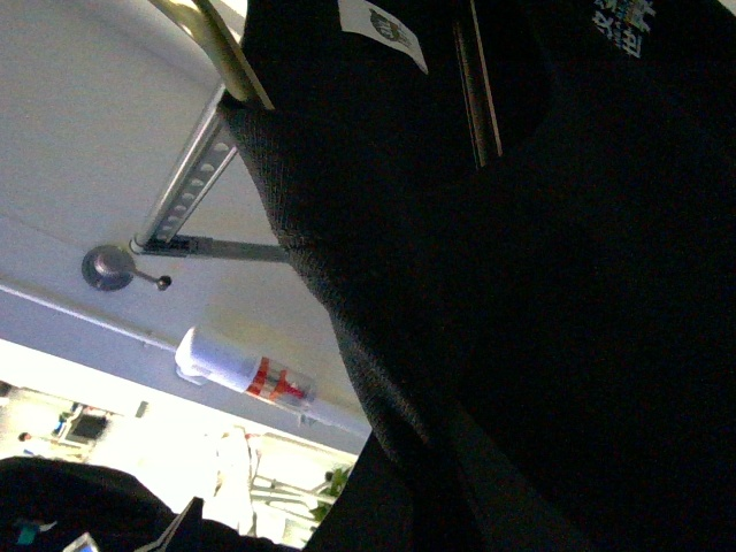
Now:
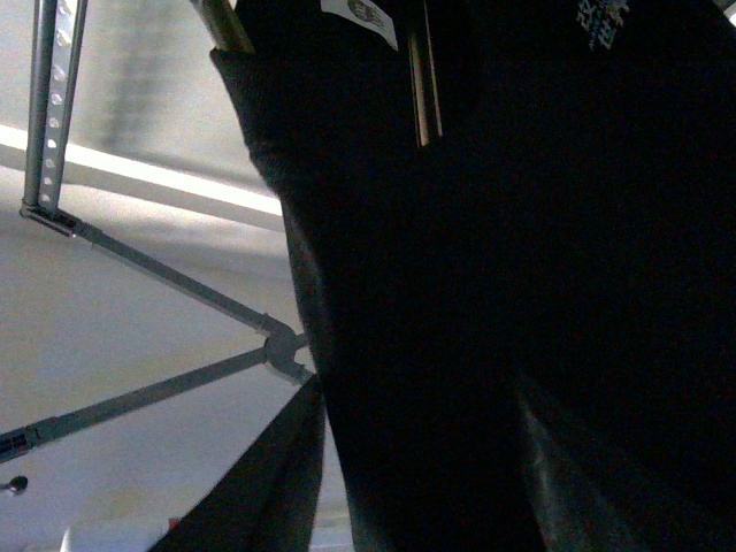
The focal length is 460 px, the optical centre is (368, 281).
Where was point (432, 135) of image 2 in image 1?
moved
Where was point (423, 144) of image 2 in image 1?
moved
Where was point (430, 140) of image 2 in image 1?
moved
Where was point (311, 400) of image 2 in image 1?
on the gripper
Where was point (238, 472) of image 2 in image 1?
on the gripper
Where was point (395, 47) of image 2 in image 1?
moved
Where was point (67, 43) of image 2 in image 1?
out of view
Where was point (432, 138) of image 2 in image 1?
moved
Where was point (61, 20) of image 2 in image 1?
out of view
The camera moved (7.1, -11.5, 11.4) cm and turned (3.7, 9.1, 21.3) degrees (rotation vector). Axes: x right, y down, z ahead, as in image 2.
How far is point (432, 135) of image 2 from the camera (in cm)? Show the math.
In image 1: it moved, so can't triangulate
Estimated depth ~ 11.9 cm
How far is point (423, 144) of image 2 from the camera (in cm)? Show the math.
In image 1: it moved, so can't triangulate
Estimated depth ~ 11.7 cm
